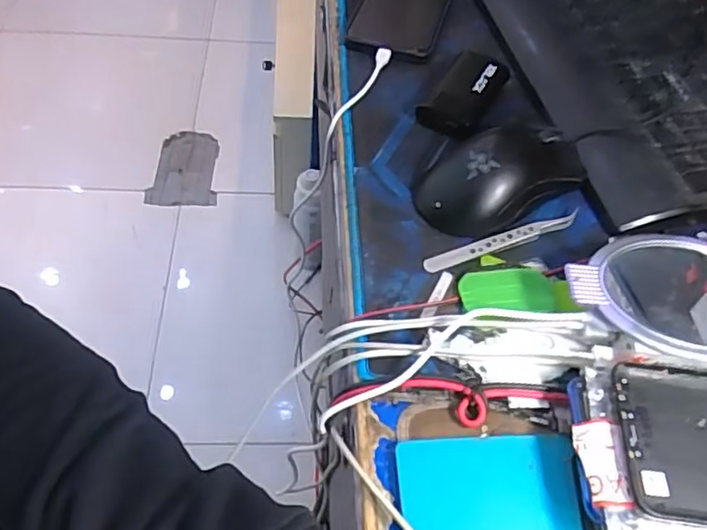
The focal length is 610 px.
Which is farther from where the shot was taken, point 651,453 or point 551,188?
point 551,188

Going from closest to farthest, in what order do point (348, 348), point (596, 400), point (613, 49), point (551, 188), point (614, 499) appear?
point (614, 499) → point (596, 400) → point (348, 348) → point (551, 188) → point (613, 49)

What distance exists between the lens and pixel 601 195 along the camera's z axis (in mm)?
437

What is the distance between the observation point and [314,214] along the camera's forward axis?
1.212 m

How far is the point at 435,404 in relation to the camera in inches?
13.73

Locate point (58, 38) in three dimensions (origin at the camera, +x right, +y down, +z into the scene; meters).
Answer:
(-1.053, -0.811, 2.092)

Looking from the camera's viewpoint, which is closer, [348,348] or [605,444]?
[605,444]

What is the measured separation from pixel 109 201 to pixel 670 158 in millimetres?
1432

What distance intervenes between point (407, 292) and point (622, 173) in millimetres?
188

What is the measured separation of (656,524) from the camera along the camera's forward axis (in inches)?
11.06

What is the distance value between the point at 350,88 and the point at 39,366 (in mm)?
328

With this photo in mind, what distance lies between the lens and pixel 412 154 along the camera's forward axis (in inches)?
17.94

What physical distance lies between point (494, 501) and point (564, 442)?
0.171ft

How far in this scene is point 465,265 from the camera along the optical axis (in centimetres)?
40.1

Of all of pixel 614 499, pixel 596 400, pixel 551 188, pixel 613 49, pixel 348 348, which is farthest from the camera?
pixel 613 49

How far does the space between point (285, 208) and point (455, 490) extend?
1160 mm

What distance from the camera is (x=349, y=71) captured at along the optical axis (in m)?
0.523

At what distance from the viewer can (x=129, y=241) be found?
170.3cm

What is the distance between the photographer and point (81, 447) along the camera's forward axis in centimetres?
25.8

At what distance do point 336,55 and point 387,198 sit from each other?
180 mm

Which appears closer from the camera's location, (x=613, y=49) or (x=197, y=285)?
(x=613, y=49)

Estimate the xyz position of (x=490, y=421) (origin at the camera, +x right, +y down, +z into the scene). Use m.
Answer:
(0.075, 0.085, 0.341)

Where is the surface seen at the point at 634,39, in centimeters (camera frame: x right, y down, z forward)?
(23.7, -19.3, 51.3)
